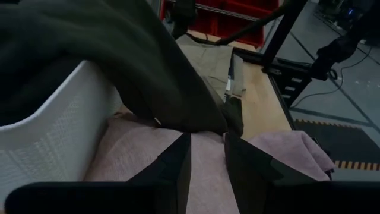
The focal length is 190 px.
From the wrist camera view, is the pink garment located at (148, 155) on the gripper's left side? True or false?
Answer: True
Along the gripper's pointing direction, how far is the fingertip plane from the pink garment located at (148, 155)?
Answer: Around 0.125 meters
